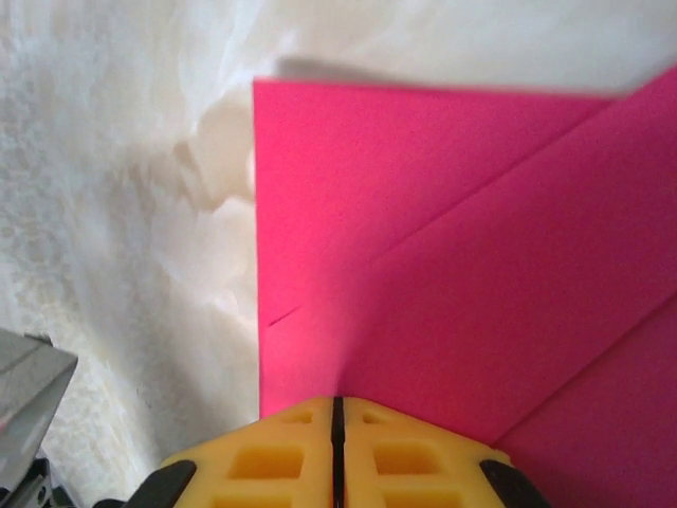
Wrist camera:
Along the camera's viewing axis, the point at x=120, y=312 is 7.2 inches out.
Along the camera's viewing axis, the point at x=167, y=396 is 6.5 inches out.
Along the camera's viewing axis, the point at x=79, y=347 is 9.6 inches out.
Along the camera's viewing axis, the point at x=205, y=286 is 5.0 inches out.
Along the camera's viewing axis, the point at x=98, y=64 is 5.7 inches out.
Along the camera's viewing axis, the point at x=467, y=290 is 2.6 inches out.
